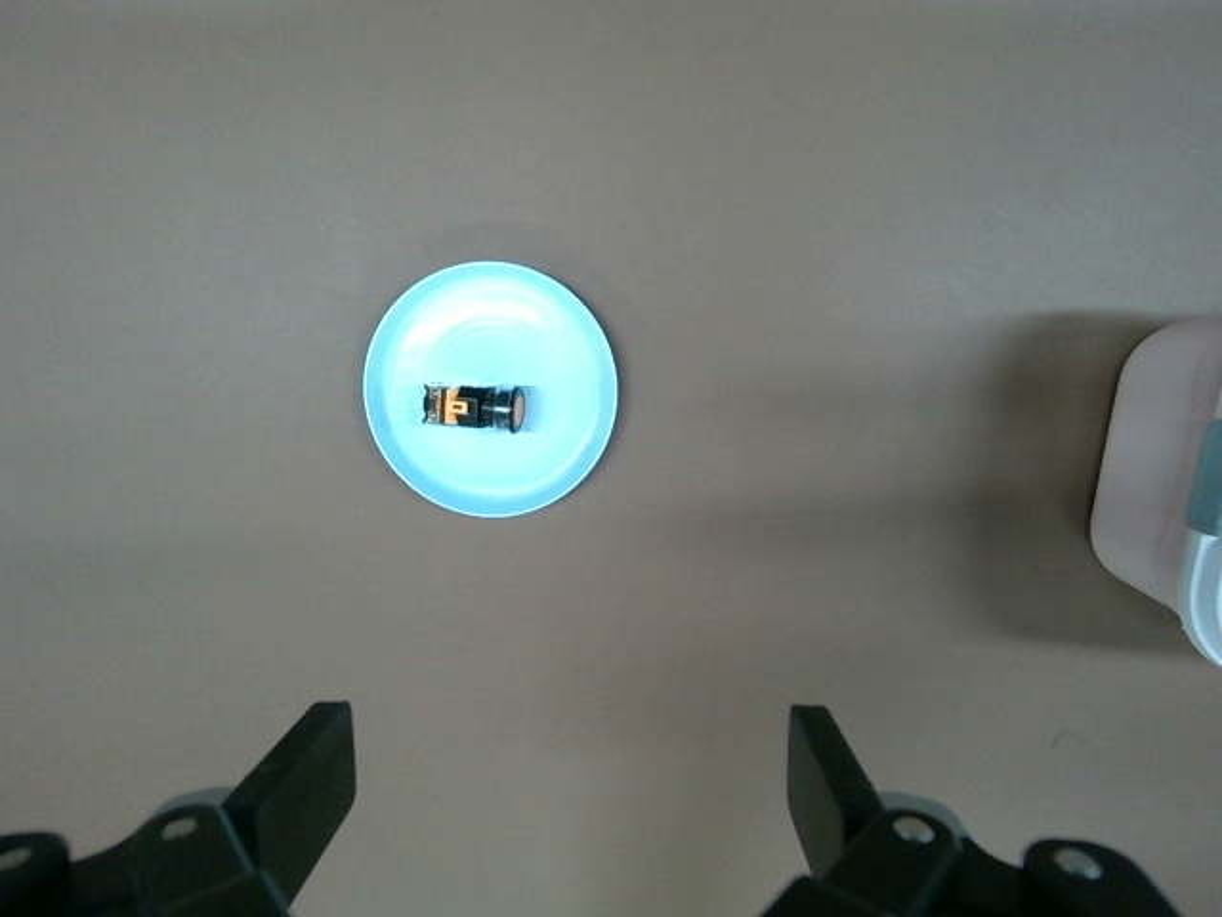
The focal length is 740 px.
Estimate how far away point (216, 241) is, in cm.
54.1
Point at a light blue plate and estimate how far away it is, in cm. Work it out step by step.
Position in the image: (482, 323)
Endpoints: (490, 262), (490, 516)
Size in the image = 516 - 262 = 254 px
Real size ~ 18.5 cm
Distance = focal length * real size / size in the image = 740 * 18.5 / 254 = 53.9 cm
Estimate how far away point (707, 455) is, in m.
0.56
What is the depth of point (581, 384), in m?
0.55
